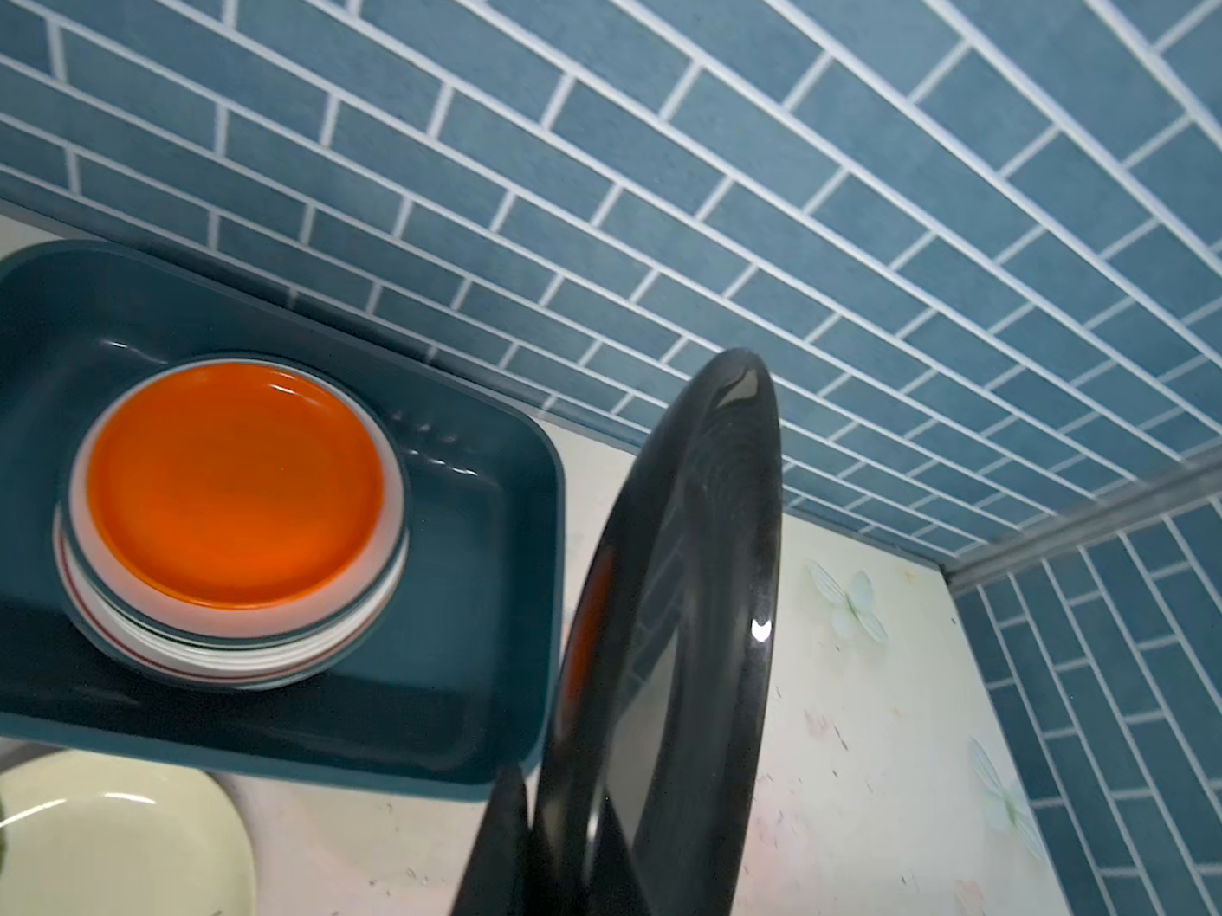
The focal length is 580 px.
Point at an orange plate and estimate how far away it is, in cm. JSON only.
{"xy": [234, 468], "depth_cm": 33.8}
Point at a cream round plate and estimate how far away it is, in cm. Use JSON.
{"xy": [90, 836], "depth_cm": 27.1}
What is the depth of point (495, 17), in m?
0.33
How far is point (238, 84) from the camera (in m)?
0.36
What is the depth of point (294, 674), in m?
0.32
